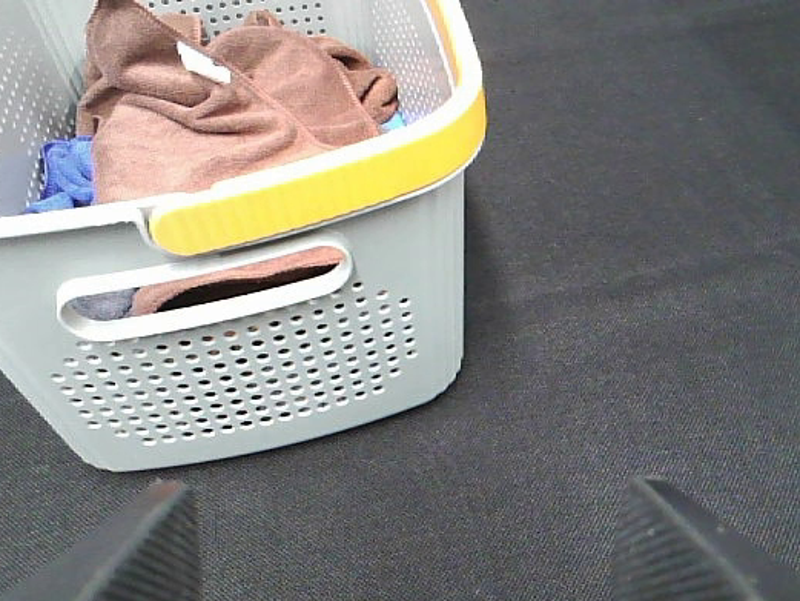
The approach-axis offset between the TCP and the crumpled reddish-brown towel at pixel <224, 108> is 40.6 cm.
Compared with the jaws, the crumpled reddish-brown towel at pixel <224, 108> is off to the left.
